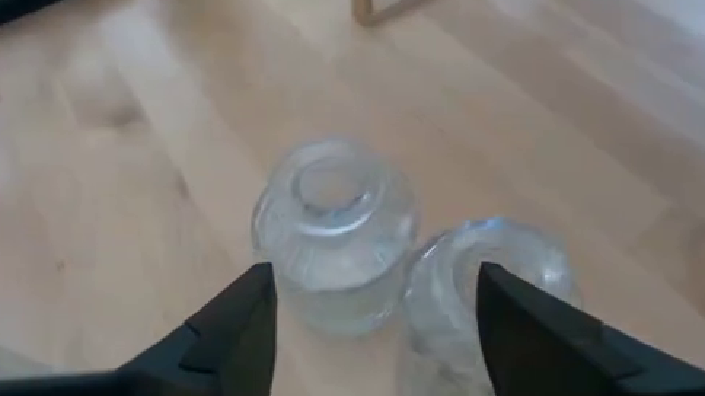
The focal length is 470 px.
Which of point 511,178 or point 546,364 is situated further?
point 511,178

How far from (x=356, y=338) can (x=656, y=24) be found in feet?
1.094

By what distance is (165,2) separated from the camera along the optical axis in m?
0.447

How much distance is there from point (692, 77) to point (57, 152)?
1.516ft

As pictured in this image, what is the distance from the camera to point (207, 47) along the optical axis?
401 mm

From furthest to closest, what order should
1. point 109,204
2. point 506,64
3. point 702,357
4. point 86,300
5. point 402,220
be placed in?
point 506,64 → point 109,204 → point 86,300 → point 702,357 → point 402,220

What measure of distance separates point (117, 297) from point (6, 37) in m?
0.324

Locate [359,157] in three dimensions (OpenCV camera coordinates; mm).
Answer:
(3, -17, 202)

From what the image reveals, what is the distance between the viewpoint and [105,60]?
406 millimetres

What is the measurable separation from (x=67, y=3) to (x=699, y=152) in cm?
54.8

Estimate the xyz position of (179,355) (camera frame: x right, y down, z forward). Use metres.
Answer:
(-0.024, 0.022, 0.066)

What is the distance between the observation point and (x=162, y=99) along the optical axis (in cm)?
37.0

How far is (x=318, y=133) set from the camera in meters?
0.337

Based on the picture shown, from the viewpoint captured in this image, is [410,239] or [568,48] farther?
[568,48]

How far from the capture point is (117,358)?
0.845 feet

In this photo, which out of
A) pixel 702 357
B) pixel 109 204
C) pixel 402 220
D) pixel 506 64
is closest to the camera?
pixel 402 220

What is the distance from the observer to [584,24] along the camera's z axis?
376 millimetres

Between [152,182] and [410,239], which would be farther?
[152,182]

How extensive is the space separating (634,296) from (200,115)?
0.308m

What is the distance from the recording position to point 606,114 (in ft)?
1.062

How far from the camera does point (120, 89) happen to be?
1.253 feet

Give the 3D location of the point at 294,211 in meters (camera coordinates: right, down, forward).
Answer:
(-0.023, 0.006, 0.189)

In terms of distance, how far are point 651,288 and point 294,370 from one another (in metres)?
0.196
